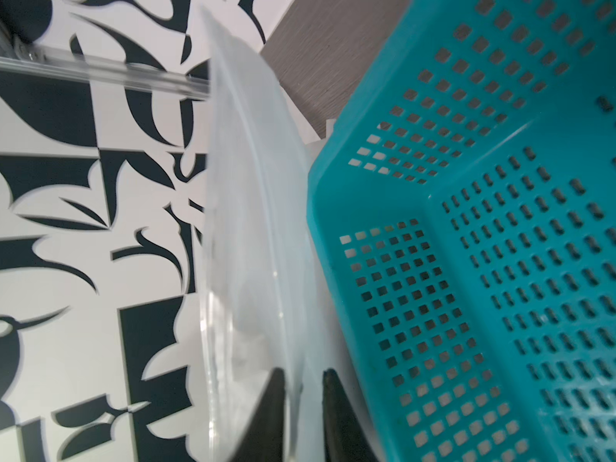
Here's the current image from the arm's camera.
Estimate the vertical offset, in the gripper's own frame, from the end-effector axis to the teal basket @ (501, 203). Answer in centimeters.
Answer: Up by 2.3 centimeters.
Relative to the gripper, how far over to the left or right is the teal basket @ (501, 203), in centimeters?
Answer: Right by 13.6 centimeters.
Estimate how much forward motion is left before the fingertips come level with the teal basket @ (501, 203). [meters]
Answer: Approximately 0.113 meters.
